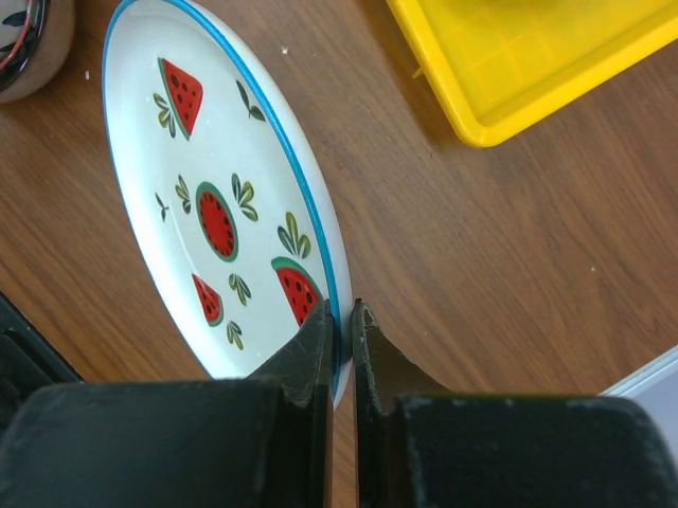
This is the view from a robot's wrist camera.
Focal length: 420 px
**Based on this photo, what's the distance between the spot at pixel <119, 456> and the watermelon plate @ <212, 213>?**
approx. 7.1 in

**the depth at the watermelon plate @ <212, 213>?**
approx. 7.9 in

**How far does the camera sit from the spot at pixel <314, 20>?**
approx. 11.3 in

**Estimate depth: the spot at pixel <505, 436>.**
approx. 1.2 in

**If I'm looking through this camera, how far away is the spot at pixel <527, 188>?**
approx. 12.5 in

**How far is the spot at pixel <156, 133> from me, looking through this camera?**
approx. 8.6 in

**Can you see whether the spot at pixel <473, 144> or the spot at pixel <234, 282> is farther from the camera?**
the spot at pixel <473, 144>

